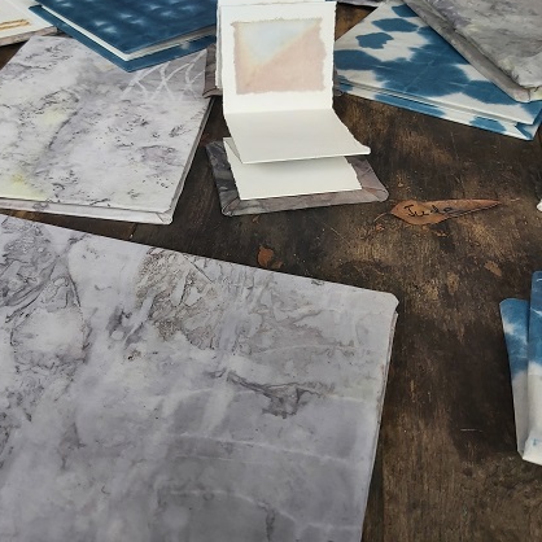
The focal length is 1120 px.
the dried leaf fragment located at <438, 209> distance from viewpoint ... 26.2 in.
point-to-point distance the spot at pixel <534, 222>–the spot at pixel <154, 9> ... 12.5 in.
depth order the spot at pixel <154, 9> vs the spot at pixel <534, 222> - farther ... The spot at pixel <154, 9>.
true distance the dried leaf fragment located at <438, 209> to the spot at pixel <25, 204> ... 9.7 in.
